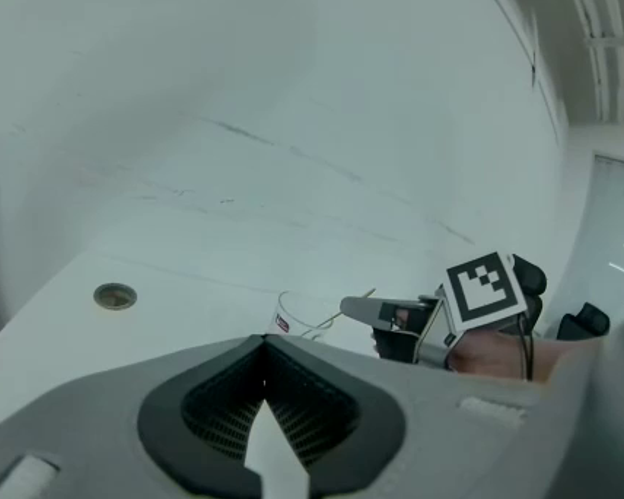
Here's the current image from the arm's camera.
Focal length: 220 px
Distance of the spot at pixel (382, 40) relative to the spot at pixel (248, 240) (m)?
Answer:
It comes to 0.562 m.
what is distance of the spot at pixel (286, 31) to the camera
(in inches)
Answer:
That's 12.0 in.
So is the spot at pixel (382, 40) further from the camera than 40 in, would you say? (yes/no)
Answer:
no
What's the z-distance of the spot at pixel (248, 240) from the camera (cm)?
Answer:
I'd estimate 43.3 cm.
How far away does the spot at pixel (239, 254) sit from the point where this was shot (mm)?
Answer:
I'd estimate 437 mm.
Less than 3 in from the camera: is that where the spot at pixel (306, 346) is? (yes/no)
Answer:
no
